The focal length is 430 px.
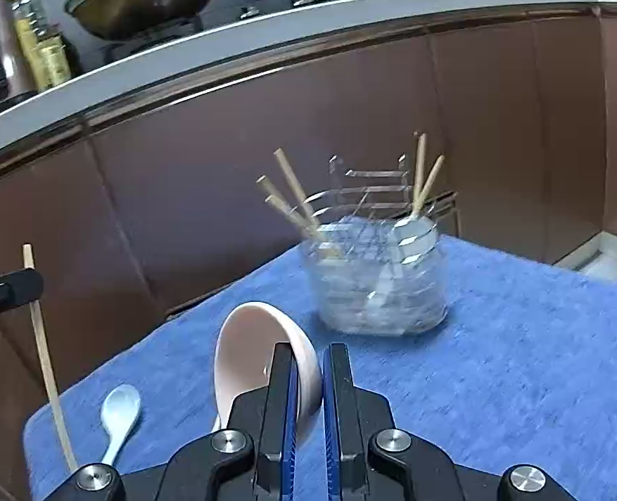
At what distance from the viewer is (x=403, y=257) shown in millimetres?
388

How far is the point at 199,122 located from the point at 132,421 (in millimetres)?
398

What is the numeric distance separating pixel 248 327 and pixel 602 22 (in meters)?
1.181

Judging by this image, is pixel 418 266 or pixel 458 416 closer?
pixel 458 416

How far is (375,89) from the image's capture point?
65.8cm

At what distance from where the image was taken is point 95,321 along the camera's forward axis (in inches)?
24.14

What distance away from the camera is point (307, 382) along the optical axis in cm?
11.6

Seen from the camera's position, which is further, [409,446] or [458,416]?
[458,416]

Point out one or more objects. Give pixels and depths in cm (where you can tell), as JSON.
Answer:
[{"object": "towel", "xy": [544, 384], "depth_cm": 32.7}, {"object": "pink spoon", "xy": [260, 355]}, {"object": "holder", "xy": [376, 271], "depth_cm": 40.4}, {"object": "chopstick", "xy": [43, 348]}]

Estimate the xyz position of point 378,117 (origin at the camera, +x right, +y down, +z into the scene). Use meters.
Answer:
(0.114, -0.217, 0.678)

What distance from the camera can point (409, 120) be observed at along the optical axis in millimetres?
703

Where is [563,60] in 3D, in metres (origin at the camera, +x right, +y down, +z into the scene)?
(0.586, -0.433, 0.803)

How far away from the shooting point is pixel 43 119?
1.567ft

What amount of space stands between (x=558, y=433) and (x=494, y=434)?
5.5 centimetres

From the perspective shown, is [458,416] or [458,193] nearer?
[458,416]

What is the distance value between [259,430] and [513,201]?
0.933 m

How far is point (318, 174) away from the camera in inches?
26.54

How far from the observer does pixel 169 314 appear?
0.659 m
